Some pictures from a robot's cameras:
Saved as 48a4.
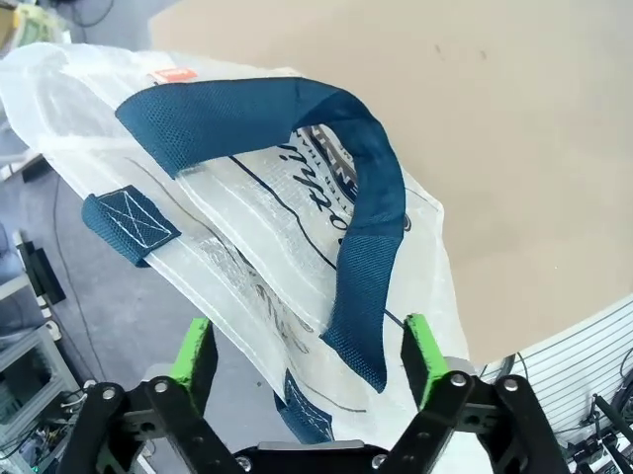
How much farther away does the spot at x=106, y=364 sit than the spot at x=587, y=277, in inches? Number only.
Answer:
45.1
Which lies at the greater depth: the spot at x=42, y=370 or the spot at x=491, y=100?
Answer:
spot at x=42, y=370
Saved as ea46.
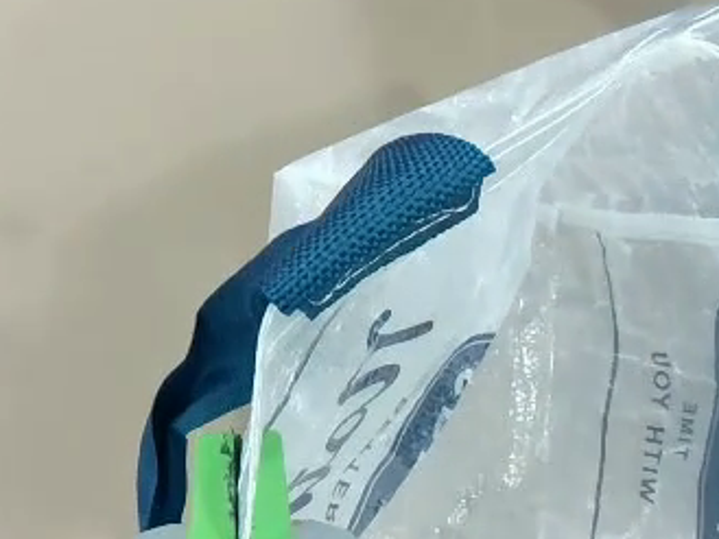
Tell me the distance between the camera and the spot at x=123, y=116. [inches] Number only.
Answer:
14.8
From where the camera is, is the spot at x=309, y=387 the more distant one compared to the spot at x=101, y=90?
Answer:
nope
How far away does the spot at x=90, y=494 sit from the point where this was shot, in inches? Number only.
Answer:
14.3
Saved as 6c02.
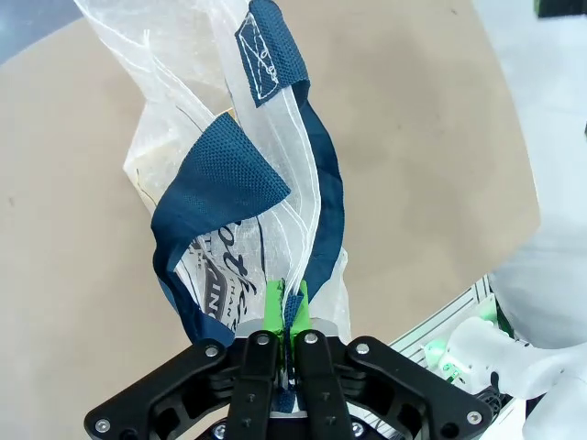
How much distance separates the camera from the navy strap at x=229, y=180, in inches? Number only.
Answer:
5.1
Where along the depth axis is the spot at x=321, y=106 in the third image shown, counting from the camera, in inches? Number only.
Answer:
16.2
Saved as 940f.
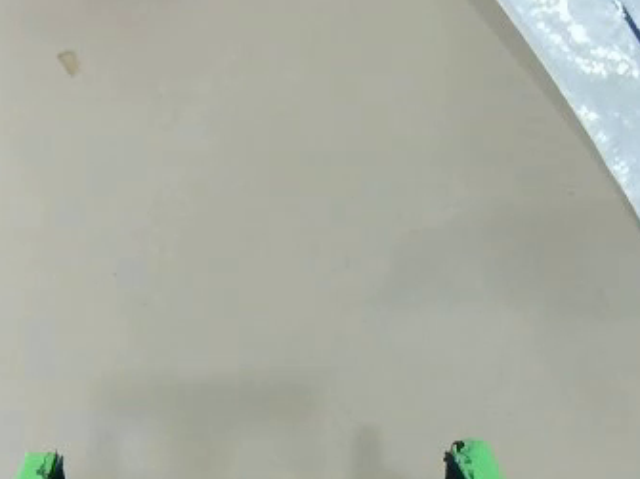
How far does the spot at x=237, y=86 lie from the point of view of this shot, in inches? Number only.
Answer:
10.4
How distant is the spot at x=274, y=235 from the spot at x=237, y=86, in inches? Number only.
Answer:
2.4
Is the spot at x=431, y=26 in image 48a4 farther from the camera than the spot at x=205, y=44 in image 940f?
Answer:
yep
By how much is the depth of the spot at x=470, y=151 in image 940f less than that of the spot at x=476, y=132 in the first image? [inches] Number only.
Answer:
4.7
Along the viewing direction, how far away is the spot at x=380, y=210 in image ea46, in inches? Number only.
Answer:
5.6
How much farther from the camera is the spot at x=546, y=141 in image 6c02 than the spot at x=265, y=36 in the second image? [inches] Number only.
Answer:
10.2
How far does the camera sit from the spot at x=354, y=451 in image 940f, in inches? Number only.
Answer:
9.5
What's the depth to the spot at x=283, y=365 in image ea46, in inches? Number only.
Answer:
5.5
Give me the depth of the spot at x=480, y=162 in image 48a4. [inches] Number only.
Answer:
15.2
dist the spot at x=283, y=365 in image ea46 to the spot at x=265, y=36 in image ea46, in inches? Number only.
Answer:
11.8
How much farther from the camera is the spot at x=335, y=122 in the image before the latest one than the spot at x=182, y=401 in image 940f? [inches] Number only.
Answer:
6.8
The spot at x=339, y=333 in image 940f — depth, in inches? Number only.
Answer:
9.8
